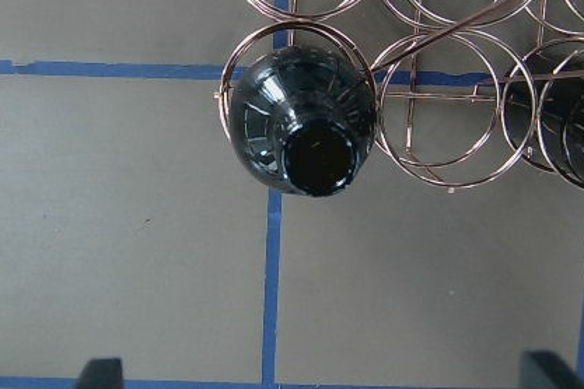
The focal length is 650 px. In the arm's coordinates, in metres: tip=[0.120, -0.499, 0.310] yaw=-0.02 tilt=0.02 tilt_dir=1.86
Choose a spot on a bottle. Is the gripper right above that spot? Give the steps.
Bottle: pixel (299, 139)
Where the gripper would land: (290, 177)
Offset right in the picture ~ -0.002 m
Offset up in the picture ~ 0.052 m
Picture right, in the arm's axes = (cos(yaw), sin(yaw)) = (cos(-0.02), sin(-0.02)) = (1.000, -0.020)
Picture up, in the arm's axes = (-sin(yaw), cos(yaw)) = (0.020, 1.000)
Move = offset right * picture right + offset up * picture up = -0.002 * (1.000, -0.020) + 0.052 * (0.020, 1.000) = (-0.001, 0.052) m
Goal = tip + move = (0.120, -0.499) + (-0.001, 0.052) = (0.119, -0.447) m
Distance to move = sqrt((-0.001)**2 + 0.052**2) = 0.052 m
Lined up (within 0.02 m)? 0.052 >= 0.02, so no
